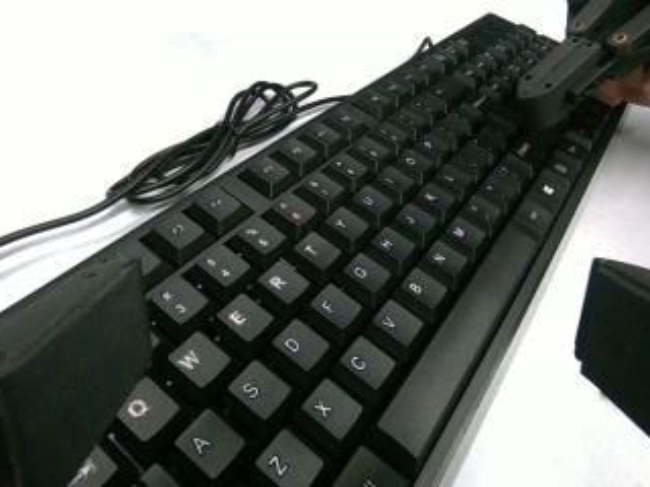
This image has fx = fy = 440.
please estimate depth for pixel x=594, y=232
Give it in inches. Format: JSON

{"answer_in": 8.8}

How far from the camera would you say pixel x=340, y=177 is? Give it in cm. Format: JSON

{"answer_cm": 19.0}

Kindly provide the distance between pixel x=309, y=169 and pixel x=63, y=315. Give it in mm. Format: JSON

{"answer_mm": 141}

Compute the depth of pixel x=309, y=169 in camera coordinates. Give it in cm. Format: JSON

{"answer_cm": 19.2}

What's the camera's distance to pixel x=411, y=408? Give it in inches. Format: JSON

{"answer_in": 5.1}

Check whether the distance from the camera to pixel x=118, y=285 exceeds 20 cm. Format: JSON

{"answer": false}

